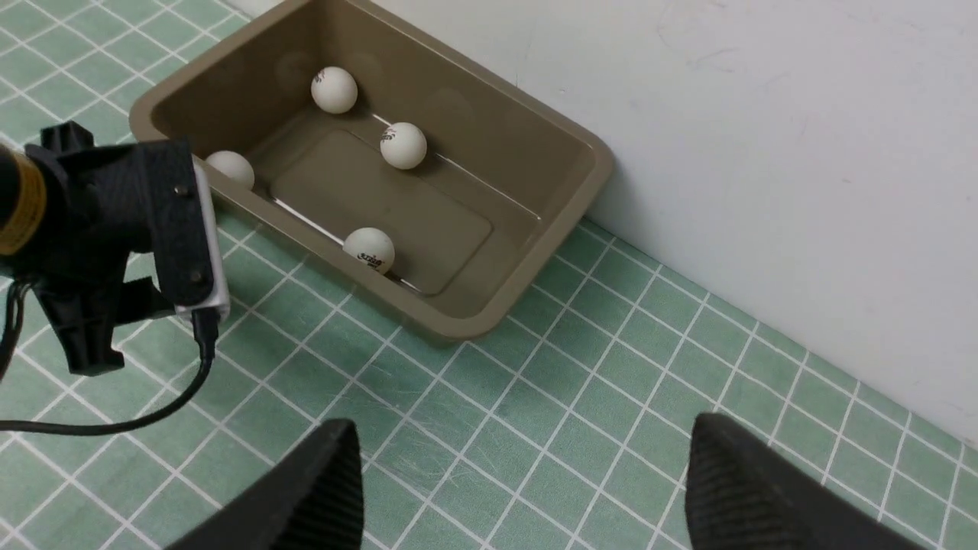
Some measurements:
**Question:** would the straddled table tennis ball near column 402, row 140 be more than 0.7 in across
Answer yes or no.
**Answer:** yes

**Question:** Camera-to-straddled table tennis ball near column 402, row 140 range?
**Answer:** 23.5 in

